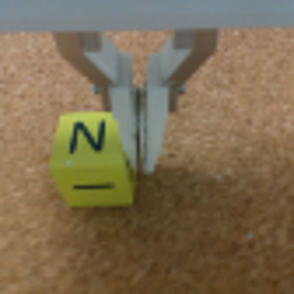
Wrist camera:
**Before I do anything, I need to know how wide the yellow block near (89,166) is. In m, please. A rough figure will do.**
0.03m.

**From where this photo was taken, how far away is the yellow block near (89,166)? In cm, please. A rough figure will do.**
16cm.

